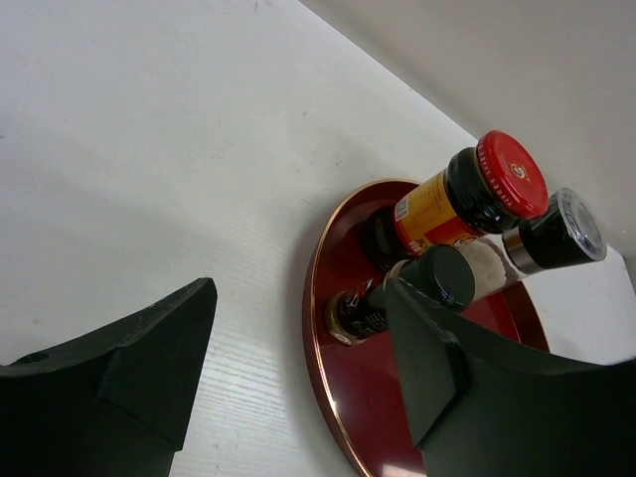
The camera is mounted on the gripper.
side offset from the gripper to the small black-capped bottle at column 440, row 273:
right 77 mm
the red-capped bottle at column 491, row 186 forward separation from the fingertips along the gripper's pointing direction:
101 mm
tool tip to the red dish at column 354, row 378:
162 mm
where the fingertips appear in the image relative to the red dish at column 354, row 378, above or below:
above
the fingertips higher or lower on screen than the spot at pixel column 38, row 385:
higher
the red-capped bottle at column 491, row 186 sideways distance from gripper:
right 119 mm
